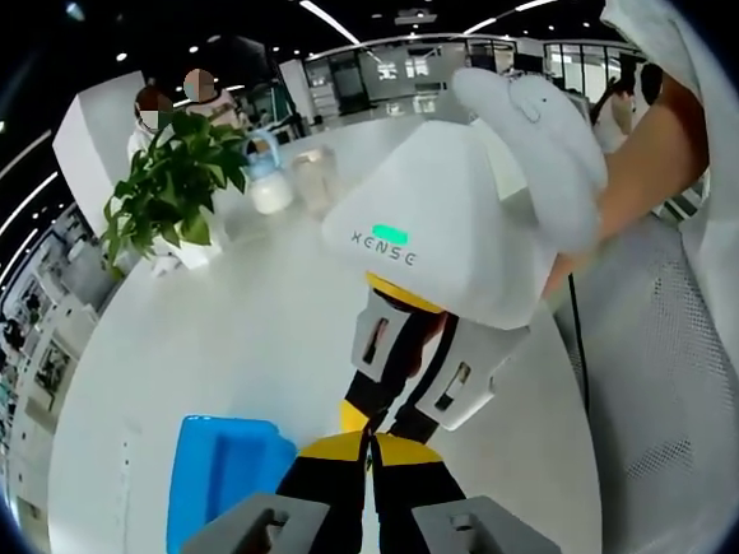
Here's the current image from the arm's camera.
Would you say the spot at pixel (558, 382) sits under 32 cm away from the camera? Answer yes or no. yes
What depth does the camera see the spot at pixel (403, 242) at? 7 cm
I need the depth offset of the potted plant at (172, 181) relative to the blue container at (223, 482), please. 14 cm
